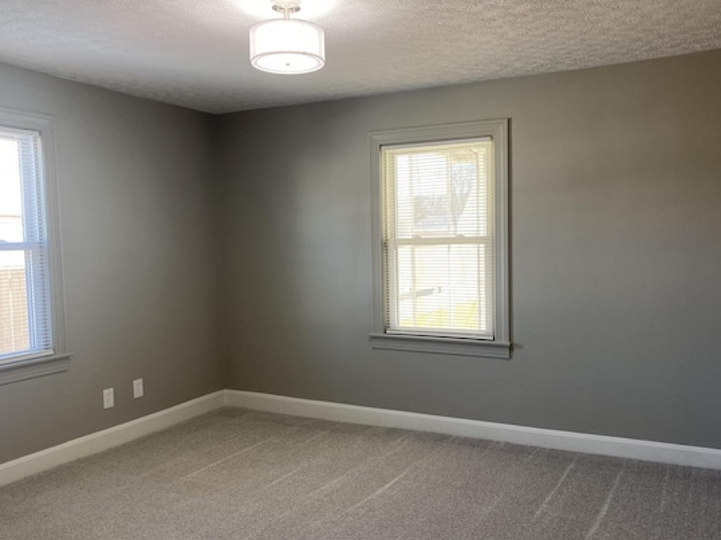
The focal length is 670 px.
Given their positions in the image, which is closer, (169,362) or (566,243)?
(566,243)

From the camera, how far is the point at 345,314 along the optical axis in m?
4.84

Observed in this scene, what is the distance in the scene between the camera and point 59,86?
4051mm

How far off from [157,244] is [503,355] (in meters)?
2.51

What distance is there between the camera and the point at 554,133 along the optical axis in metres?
4.06

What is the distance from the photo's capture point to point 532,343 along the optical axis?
4.18 metres

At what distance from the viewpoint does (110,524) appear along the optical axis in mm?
3137

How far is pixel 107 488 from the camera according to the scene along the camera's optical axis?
3607 mm

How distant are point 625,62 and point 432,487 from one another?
263 cm

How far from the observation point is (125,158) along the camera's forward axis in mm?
4485

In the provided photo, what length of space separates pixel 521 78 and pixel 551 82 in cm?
19

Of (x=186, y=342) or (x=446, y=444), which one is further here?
(x=186, y=342)

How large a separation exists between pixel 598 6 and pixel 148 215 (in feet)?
10.4

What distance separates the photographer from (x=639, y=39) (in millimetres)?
3398

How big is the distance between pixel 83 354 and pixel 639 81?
3.72m

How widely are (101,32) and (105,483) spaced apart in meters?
2.36

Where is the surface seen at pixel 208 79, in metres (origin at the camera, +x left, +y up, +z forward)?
(0.93, 1.16, 4.12)

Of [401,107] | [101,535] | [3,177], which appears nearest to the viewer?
[101,535]

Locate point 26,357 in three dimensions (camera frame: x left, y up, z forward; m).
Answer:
(1.92, -0.50, 3.84)

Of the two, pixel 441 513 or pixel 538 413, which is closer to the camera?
pixel 441 513

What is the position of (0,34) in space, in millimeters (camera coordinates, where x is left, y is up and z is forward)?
(1702, 1115, 3204)

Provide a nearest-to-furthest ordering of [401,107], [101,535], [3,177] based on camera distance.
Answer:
[101,535] < [3,177] < [401,107]

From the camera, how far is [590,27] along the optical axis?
3.20m
